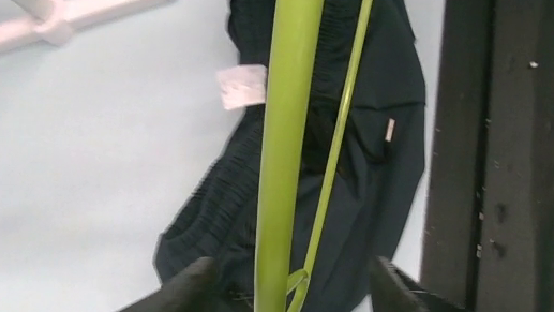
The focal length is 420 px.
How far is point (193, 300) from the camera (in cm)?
11.5
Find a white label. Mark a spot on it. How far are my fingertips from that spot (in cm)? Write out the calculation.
Where the fingertips would meet: at (291, 268), depth ≈ 14.9 cm
White label: at (242, 82), depth ≈ 34.5 cm
Ahead = object depth - fingertip depth = 34.5 - 14.9 = 19.6 cm
Right of the fingertips ≈ -4.3 cm
Down from the fingertips ≈ -13.1 cm
Distance = √(ahead² + right² + down²) = √(19.6² + (-4.3)² + (-13.1)²) = 24.0 cm
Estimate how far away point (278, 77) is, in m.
0.124
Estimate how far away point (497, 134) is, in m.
0.332
